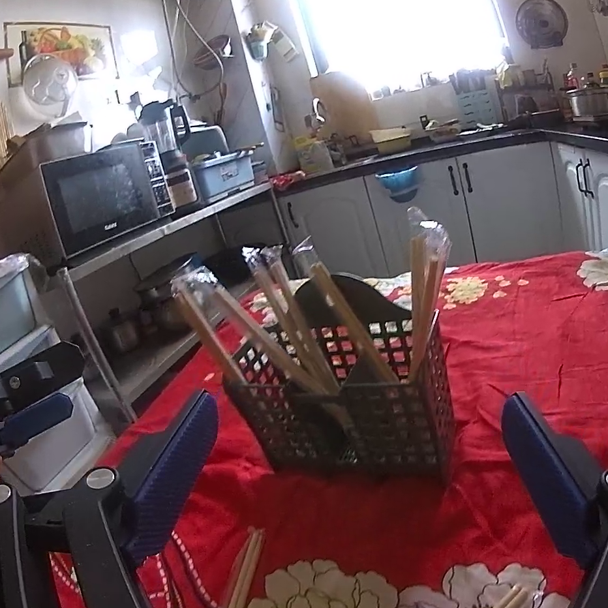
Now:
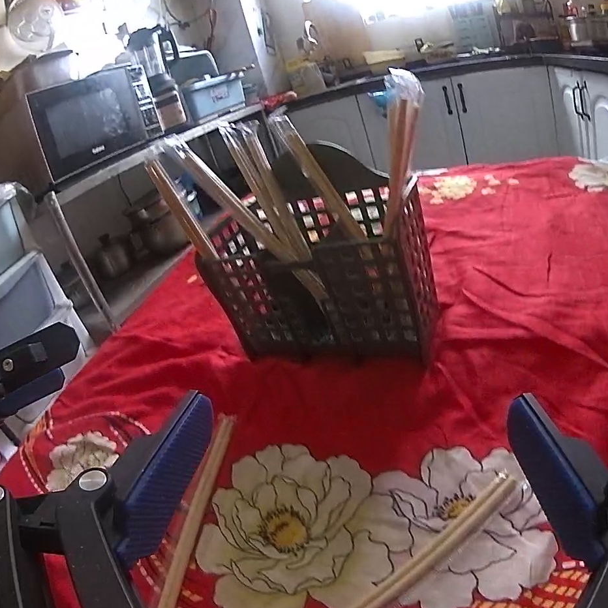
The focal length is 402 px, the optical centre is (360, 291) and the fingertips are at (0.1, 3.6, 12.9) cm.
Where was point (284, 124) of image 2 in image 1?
[309, 253]
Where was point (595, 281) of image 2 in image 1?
[604, 395]
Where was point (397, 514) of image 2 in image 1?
out of view
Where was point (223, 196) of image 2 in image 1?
[252, 330]
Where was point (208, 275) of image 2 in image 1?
[234, 396]
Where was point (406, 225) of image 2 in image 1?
[430, 367]
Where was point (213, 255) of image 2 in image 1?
[241, 379]
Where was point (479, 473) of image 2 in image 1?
[495, 586]
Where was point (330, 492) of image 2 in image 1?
[360, 604]
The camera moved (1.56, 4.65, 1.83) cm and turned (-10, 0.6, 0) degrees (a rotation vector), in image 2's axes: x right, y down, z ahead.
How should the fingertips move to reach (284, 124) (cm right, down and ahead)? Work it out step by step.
Same point in image 1: (309, 253)
Lens distortion: too large to triangulate
Depth by eye: about 29.4 cm
Right of the camera: about -6.0 cm
Down from the camera: about -13.2 cm
Offset = (right, down, depth) - fingertips = (-6.0, -13.2, 29.4) - (0.1, 3.6, 12.9) = (-6.1, -16.8, 16.5) cm
Would closing now pinch that exact spot? no
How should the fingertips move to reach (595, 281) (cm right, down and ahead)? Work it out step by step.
Same point in image 1: (604, 395)
Lens distortion: too large to triangulate
Depth by eye: about 29.8 cm
Right of the camera: about 20.0 cm
Down from the camera: about -0.8 cm
Offset = (right, down, depth) - fingertips = (20.0, -0.8, 29.8) - (0.1, 3.6, 12.9) = (19.9, -4.4, 16.9) cm
Would closing now pinch that exact spot? no
